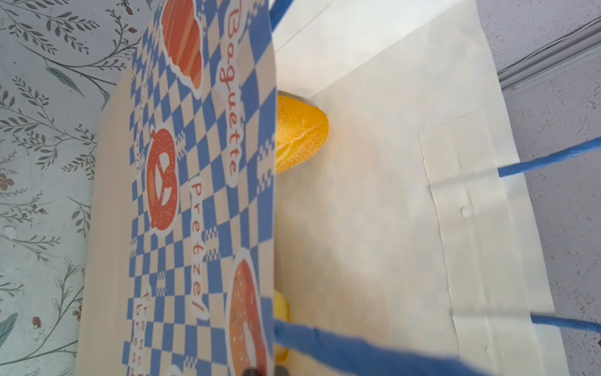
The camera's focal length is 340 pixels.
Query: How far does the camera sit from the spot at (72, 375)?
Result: Approximately 27 cm
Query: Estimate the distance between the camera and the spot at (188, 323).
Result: Approximately 12 cm
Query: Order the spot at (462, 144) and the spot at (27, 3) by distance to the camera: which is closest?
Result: The spot at (462, 144)
